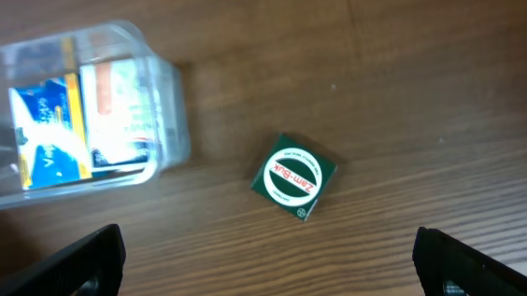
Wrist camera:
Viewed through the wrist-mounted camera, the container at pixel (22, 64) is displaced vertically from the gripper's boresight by 0.8 cm up.
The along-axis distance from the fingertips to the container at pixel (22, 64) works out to 21.7 cm.
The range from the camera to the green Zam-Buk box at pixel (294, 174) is 29.2 cm.
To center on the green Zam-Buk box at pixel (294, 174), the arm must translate right.
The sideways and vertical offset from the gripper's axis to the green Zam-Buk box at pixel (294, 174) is 1.6 cm right and 8.9 cm down.
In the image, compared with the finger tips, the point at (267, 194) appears higher.
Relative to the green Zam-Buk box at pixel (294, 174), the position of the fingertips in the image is lower.
